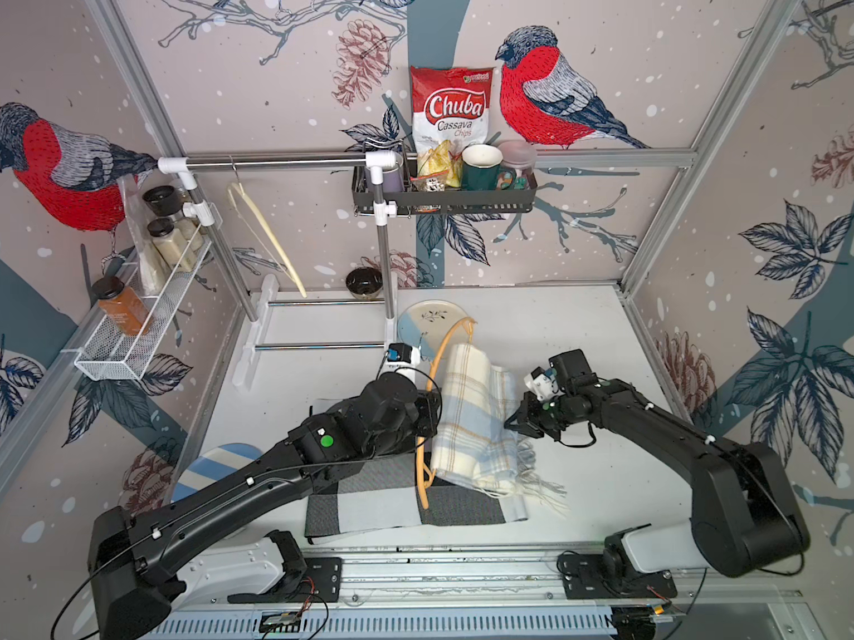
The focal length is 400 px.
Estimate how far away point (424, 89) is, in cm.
77.4
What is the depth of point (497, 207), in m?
0.912
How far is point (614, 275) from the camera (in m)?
1.268
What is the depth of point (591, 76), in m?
0.848
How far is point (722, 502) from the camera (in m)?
0.433
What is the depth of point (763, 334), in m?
0.796
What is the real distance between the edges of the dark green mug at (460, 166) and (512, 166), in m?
0.110
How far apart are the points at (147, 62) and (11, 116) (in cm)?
32.1
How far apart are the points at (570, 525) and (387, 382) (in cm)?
55.7
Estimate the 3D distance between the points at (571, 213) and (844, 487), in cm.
78.4
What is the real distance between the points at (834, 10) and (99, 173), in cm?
127.7
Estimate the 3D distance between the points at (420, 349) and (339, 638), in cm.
52.2
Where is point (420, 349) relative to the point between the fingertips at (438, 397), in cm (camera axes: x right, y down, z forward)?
-3.2, -8.9, -6.3
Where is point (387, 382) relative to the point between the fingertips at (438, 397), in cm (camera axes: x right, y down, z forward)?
-7.7, -5.6, -19.2
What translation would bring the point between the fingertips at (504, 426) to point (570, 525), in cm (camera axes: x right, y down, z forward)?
11.9, 18.5, -5.4
